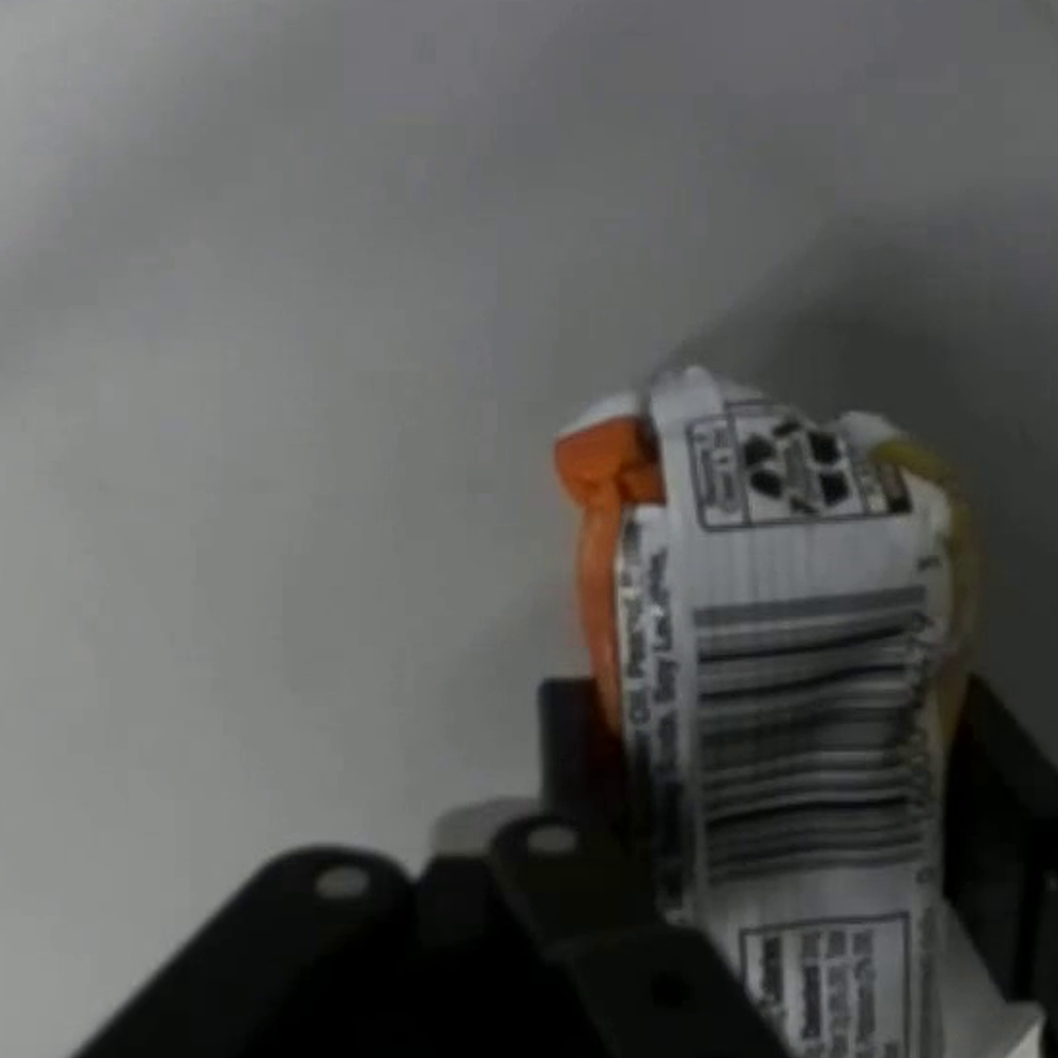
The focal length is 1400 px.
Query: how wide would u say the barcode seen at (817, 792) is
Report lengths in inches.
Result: 0.9
